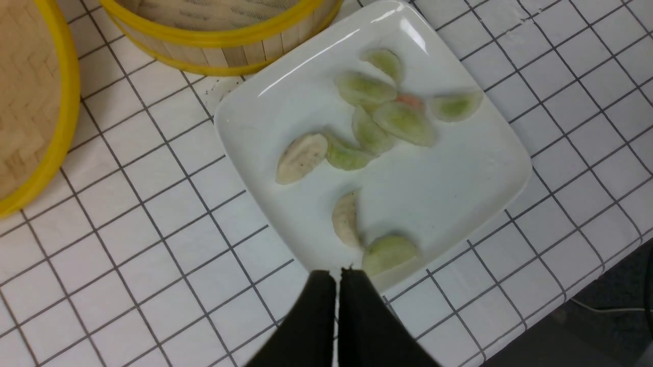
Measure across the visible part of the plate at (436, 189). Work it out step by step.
Physical size: about 23.3 cm
Edges: (300, 45), (443, 253)
Size in pixels = sqrt((443 - 300)^2 + (253 - 45)^2) = 252 px
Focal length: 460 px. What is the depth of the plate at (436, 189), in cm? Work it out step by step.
Depth = focal length * physical size / size in pixels = 460 * 23.3 / 252 = 42.5 cm
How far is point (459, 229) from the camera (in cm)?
42.0
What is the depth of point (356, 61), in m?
0.445
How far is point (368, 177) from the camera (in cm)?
42.5
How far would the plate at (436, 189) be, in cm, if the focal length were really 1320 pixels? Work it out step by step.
Depth = focal length * physical size / size in pixels = 1320 * 23.3 / 252 = 122.0 cm
